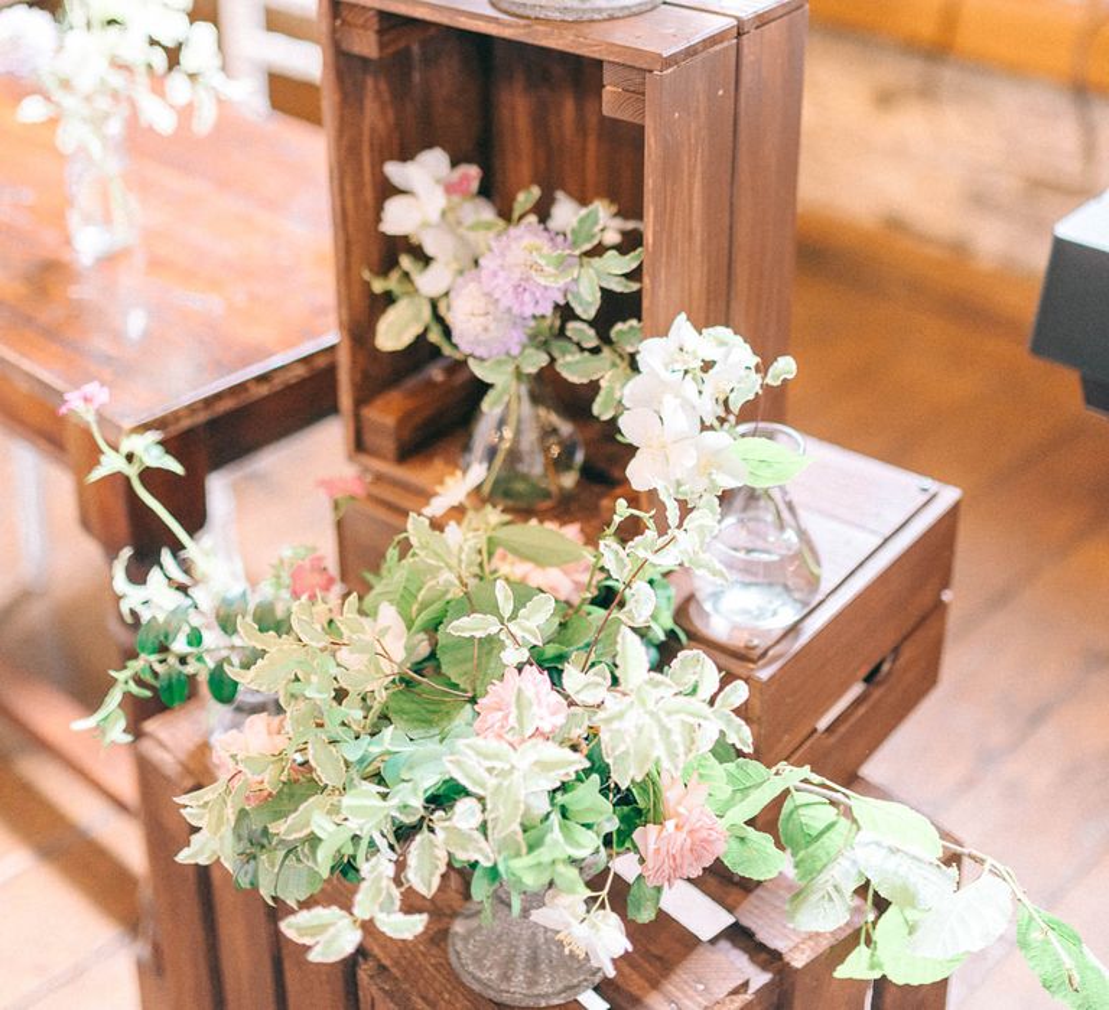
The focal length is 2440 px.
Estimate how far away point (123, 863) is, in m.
2.08
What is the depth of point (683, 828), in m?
1.25
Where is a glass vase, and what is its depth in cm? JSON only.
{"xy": [760, 557], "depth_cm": 151.4}
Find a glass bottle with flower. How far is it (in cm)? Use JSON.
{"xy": [510, 312], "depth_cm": 157.7}
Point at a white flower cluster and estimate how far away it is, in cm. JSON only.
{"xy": [692, 410], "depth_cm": 129.5}
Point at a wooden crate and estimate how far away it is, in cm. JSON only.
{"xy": [852, 616], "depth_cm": 156.3}
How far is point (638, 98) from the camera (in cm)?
143.2
